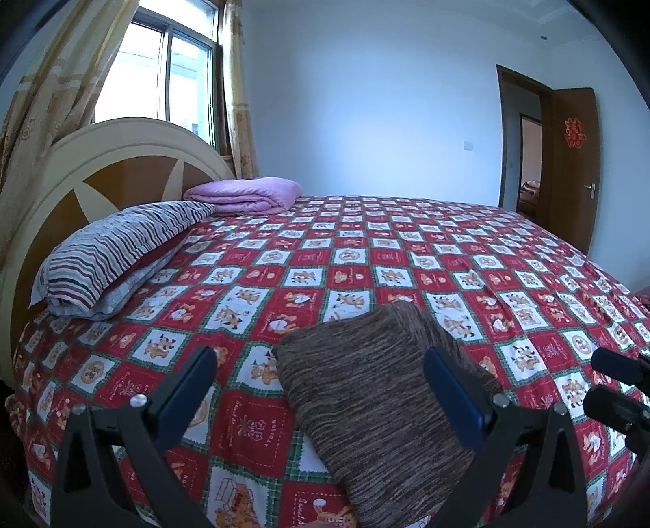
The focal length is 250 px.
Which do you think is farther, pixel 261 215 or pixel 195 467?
pixel 261 215

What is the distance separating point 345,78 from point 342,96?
0.629 feet

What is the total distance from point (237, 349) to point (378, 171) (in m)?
2.163

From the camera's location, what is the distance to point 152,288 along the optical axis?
0.495 meters

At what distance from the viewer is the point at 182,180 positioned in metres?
1.082

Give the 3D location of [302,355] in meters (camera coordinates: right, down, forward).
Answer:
(-0.018, 0.089, 0.268)

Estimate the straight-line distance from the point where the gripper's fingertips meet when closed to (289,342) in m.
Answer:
0.169

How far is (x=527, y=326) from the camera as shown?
32.0 centimetres

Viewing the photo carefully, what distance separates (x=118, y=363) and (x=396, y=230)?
32.76 inches

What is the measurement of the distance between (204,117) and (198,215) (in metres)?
1.275

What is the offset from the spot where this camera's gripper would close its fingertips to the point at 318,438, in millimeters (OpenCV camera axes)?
(1, 108, 56)

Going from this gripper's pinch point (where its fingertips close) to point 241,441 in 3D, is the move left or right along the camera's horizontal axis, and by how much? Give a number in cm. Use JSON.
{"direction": "left", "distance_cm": 7.6}

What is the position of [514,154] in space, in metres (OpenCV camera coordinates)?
(3.406, -2.104, 2.894)

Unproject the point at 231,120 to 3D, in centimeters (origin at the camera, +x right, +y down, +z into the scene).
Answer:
(-60.9, -109.8, 142.8)

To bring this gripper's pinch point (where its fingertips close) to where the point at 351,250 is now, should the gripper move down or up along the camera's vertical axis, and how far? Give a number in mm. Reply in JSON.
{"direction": "up", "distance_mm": 100}

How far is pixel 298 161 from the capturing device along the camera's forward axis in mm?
2109

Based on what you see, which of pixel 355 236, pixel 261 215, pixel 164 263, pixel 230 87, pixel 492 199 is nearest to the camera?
pixel 164 263

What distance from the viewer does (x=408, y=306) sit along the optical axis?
1.105 feet

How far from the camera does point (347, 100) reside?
181.4cm

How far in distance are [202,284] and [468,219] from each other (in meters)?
1.094

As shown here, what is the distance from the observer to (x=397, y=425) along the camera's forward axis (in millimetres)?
191

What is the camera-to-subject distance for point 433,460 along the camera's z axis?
16.2cm

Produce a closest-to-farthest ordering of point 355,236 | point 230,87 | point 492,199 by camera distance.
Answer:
point 355,236 < point 230,87 < point 492,199

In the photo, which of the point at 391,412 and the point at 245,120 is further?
the point at 245,120

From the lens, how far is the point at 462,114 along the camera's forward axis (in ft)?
5.584

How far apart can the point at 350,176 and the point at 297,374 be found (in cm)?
216.8

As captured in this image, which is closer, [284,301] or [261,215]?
[284,301]
